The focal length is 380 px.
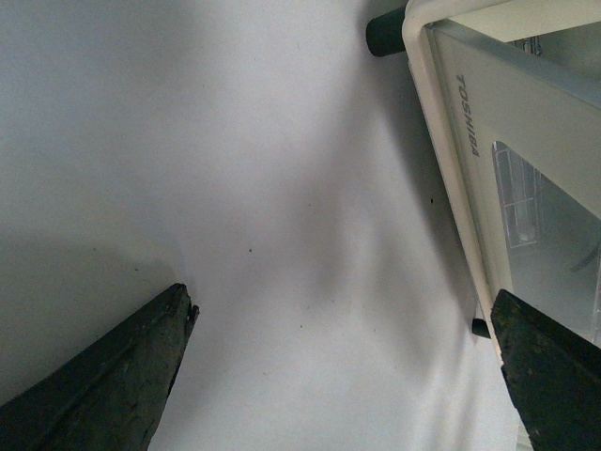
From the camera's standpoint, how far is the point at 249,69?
0.385 ft

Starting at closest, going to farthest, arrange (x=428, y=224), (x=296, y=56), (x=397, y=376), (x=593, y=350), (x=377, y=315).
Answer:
(x=593, y=350), (x=296, y=56), (x=377, y=315), (x=397, y=376), (x=428, y=224)

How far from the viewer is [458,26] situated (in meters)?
0.135

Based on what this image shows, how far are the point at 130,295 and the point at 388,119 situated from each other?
15.9 centimetres

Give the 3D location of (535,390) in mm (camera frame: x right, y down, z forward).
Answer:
(52, 35, 83)

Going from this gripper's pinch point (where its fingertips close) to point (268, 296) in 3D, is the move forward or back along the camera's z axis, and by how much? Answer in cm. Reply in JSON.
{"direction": "forward", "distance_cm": 2.8}

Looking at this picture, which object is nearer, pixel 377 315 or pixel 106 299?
pixel 106 299

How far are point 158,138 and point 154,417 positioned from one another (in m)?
0.066

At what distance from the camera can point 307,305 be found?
149 mm

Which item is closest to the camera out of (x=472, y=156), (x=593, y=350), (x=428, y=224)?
(x=593, y=350)

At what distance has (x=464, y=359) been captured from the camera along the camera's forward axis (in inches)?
14.74

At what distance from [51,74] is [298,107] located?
0.269 ft

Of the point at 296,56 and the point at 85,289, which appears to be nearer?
the point at 85,289

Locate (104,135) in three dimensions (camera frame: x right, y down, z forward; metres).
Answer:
(-0.044, -0.021, 0.084)

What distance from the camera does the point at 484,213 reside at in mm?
207

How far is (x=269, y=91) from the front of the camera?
12.5 cm

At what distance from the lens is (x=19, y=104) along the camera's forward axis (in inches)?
2.78

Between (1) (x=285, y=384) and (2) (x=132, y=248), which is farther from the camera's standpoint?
(1) (x=285, y=384)

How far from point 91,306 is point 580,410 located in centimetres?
10.2

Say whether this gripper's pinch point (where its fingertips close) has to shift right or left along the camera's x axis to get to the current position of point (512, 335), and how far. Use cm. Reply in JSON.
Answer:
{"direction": "right", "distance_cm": 4.1}

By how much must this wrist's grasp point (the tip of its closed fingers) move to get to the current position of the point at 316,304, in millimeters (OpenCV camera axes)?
(-3, 12, 52)

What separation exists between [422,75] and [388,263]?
0.324 ft

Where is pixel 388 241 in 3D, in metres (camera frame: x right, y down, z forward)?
(0.049, 0.006, 0.208)

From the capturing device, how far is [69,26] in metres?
0.077

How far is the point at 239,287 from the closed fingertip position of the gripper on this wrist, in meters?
0.034

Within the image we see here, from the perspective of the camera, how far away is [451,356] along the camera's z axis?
33.3 cm

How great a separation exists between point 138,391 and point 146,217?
0.132ft
